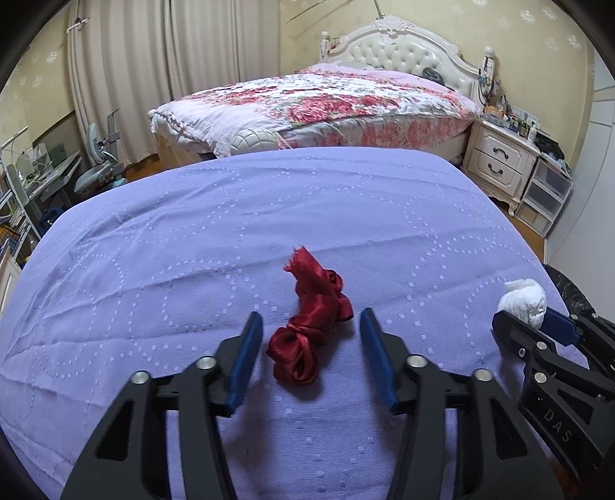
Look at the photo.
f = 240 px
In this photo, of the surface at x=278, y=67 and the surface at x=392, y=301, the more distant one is the surface at x=278, y=67.
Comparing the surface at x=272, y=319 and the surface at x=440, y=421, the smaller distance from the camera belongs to the surface at x=440, y=421.
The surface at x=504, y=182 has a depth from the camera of 115.5 centimetres.
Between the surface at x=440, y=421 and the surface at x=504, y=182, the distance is 180.4 centimetres.
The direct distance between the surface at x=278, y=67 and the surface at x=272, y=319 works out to 330.0 centimetres.
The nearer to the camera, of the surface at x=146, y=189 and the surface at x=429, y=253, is the surface at x=429, y=253.
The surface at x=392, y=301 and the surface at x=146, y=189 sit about 33.4 centimetres from each other.
